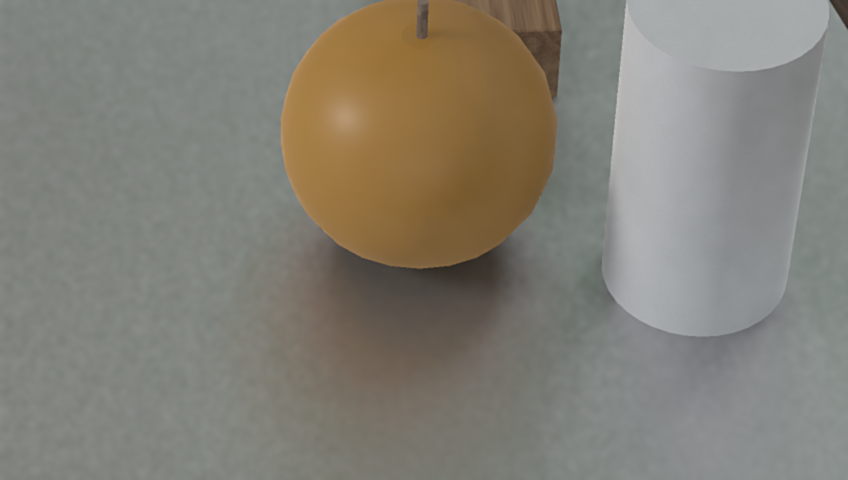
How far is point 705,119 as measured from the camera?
620 mm

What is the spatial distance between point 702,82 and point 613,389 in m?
0.081

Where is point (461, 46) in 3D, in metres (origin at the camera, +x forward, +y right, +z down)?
(0.649, 0.008, -0.043)

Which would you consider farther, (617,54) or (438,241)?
(617,54)

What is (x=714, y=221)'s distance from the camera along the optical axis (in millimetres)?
641

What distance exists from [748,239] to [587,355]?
4.7cm

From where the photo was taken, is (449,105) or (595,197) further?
(595,197)

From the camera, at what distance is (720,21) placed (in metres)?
0.621

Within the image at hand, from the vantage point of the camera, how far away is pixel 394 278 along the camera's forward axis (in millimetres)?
678

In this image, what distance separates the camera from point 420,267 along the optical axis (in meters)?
0.664

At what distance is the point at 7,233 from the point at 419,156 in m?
0.109

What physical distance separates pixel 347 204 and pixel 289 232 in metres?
0.043

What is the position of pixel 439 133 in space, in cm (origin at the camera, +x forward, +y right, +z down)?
(63.9, 0.3, -2.4)

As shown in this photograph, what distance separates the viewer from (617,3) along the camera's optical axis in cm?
75.1

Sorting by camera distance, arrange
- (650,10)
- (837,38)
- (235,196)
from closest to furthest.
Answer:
(650,10) → (235,196) → (837,38)

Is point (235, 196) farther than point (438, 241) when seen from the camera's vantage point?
Yes

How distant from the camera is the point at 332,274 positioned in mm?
678

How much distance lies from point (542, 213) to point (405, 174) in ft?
0.209

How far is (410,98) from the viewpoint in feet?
2.100

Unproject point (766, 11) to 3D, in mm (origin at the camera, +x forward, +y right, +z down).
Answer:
(624, 74, -49)

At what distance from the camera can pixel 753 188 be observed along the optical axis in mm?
635

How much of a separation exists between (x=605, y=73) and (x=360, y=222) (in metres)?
0.108

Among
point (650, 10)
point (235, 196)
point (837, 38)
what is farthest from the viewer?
point (837, 38)
